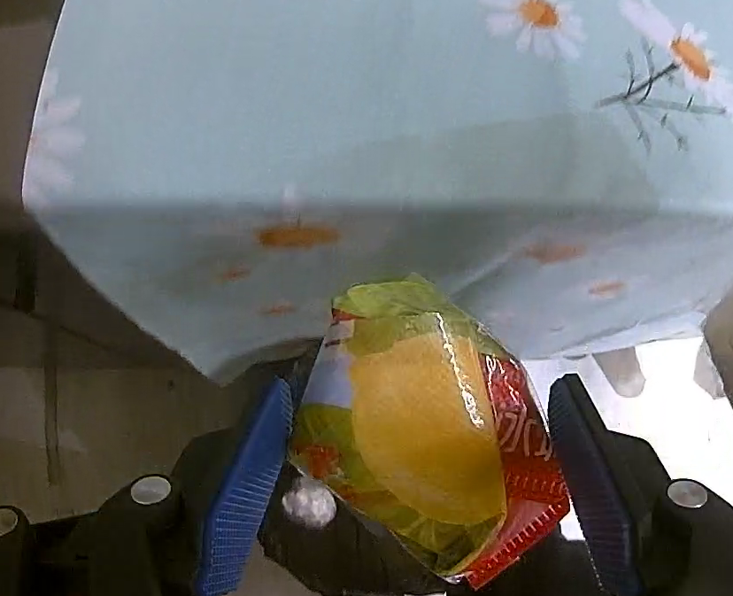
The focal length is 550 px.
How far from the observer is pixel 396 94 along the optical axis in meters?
0.153

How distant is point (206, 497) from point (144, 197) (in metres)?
0.087

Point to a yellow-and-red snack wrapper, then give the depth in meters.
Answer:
(430, 445), 0.106 meters

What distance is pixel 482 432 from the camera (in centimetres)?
10.7

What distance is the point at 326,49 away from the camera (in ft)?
0.501

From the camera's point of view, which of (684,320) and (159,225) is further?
(684,320)

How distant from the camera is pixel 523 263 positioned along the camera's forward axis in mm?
219

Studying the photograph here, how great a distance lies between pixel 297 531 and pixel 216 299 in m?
0.304

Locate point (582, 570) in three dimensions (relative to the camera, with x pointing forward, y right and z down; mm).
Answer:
(387, 171, 230)

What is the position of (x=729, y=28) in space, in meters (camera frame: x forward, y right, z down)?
(0.195, 0.172, -0.126)

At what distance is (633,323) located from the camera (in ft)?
1.364

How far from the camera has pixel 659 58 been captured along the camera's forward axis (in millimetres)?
178

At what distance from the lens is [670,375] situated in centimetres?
110.3

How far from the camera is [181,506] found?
79mm

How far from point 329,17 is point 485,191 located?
7.4cm

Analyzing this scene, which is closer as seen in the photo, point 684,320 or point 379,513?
point 379,513

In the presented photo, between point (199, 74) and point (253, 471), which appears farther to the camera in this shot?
point (199, 74)

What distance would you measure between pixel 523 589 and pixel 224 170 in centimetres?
40.6
